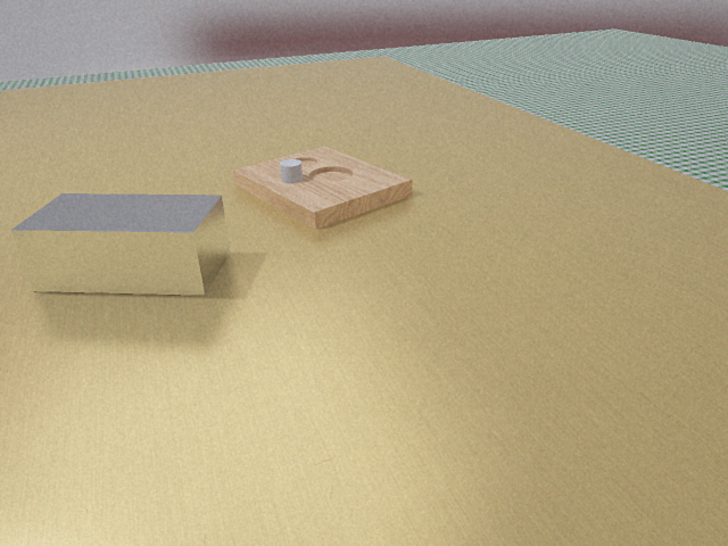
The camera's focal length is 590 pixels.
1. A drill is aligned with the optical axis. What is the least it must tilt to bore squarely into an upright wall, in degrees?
30
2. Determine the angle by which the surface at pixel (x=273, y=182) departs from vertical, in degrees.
89
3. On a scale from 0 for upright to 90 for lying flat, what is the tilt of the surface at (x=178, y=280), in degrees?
0
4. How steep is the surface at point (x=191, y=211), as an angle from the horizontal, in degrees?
0
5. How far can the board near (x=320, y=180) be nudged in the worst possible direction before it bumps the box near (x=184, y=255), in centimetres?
8.2
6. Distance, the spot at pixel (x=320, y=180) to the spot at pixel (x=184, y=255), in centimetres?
22.5
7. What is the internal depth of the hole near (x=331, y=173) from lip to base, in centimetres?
0.6
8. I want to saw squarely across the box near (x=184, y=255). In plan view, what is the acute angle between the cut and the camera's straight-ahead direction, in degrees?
4
